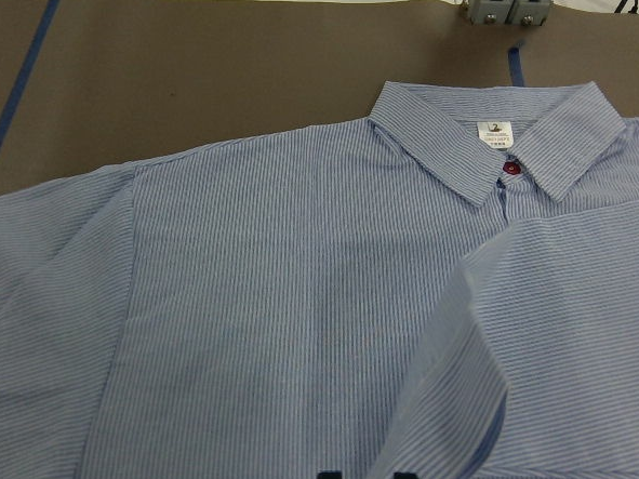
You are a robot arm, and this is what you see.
[request] How far back from the lens is the point at x=534, y=241? In millimetres, please. Answer in a sentence.
[reply] Relative to the camera, the point at x=534, y=241 sits at a depth of 333 mm.
[request] How far back from the lens is the point at x=186, y=349? In millimetres, please. Answer in a sentence.
[reply] Relative to the camera, the point at x=186, y=349 sits at a depth of 292 mm.
[request] How far back from the lens is the point at x=541, y=58? In millimetres, please. Answer in a sentence.
[reply] Relative to the camera, the point at x=541, y=58 sits at a depth of 420 mm.
[request] How far back from the lens is the point at x=559, y=436? In millimetres, please. Answer in a sentence.
[reply] Relative to the camera, the point at x=559, y=436 sits at a depth of 270 mm.
